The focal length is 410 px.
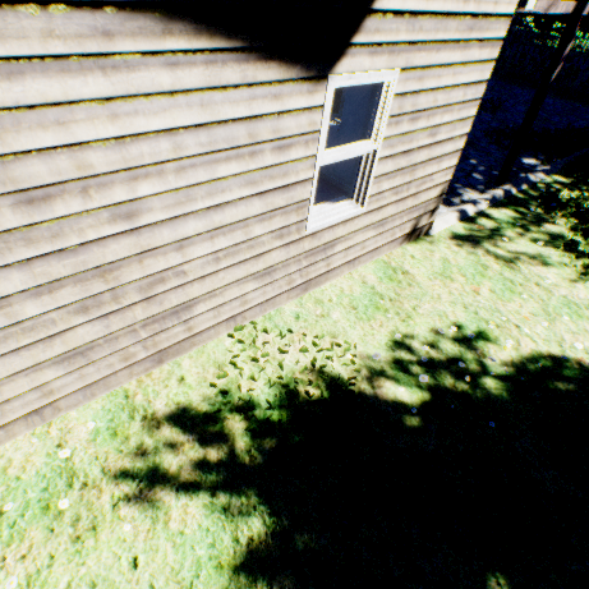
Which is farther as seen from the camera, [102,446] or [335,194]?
[335,194]

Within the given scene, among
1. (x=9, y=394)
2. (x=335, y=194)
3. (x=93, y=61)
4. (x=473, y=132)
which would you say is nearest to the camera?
(x=93, y=61)

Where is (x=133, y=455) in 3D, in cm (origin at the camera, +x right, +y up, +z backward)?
(-138, -138, -344)

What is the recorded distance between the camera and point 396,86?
14.3ft

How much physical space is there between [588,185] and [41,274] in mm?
11119

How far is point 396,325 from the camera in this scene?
5.10 m

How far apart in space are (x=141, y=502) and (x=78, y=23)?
323 centimetres

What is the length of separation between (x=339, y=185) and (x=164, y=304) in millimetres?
5111

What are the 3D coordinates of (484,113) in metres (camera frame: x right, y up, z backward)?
(6.20, 5.89, -13.56)

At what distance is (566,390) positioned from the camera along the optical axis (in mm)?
4574

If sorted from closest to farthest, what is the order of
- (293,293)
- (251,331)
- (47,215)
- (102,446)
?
(47,215)
(102,446)
(251,331)
(293,293)

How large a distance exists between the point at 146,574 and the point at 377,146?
14.9ft

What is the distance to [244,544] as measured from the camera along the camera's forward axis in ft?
9.86

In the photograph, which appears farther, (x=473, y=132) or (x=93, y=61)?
(x=473, y=132)

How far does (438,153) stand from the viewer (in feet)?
18.9

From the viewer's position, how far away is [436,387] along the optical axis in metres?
4.39

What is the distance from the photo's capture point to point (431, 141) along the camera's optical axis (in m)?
5.42

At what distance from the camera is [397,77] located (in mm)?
4262

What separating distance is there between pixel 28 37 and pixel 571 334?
622cm

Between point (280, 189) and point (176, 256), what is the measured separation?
47.1 inches

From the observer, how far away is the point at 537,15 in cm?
745

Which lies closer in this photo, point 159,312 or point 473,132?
point 159,312

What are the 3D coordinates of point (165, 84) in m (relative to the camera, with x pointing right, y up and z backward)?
(-0.85, 1.37, -2.74)
